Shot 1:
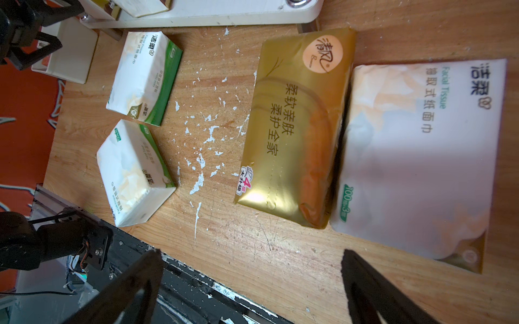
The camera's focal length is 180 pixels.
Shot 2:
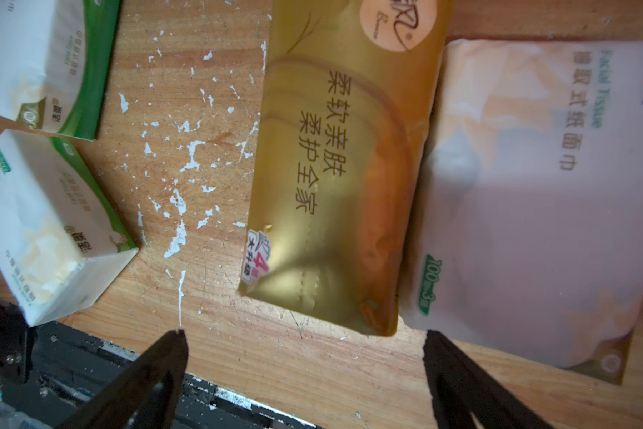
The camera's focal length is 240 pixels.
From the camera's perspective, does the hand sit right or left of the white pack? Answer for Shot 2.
left
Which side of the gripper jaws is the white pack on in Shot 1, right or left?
right
